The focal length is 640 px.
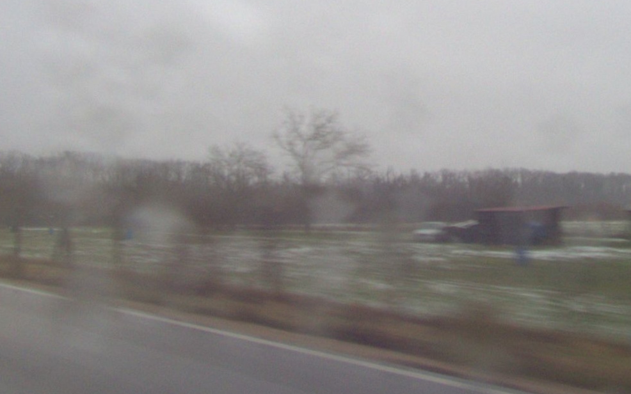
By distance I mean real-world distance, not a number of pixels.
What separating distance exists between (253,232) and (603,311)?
26.7 feet

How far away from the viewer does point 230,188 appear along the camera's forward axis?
6798cm

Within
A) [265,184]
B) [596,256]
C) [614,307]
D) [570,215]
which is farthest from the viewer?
[265,184]

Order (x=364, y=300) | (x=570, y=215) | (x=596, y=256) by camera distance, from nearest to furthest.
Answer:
(x=570, y=215) → (x=364, y=300) → (x=596, y=256)

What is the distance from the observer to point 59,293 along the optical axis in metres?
13.2

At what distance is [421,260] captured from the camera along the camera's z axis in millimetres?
29826

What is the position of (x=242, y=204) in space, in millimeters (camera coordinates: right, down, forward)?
(-7675, 795, 70230)

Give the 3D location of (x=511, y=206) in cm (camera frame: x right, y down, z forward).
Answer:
(1333, 61, 4224)

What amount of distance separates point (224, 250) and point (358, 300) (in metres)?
3.83

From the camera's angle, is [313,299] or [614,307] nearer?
[614,307]

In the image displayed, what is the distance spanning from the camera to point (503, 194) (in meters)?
42.5

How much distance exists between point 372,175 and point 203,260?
4251 centimetres

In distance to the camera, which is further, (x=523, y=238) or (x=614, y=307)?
(x=523, y=238)

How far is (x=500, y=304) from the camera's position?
50.2 feet

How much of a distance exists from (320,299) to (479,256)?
58.6 ft

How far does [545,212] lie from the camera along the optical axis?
37.9 m

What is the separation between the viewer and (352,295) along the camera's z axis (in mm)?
17422

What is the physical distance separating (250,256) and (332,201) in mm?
39527

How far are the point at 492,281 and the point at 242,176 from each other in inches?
2027

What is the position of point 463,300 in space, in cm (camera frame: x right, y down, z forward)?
(376, 257, 1597)

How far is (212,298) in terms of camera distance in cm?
1495

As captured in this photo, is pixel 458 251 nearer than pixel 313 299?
No

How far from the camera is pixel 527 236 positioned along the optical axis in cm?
3596
